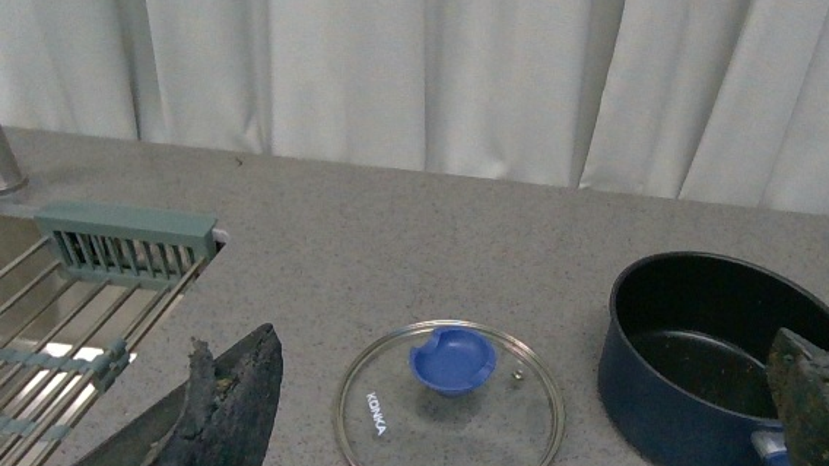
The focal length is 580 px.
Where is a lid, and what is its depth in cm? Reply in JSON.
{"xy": [440, 449], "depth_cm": 40.6}
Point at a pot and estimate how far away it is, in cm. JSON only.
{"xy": [695, 317], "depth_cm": 50.4}
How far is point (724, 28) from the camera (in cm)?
62.3
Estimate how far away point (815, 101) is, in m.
0.65
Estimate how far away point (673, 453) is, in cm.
38.8
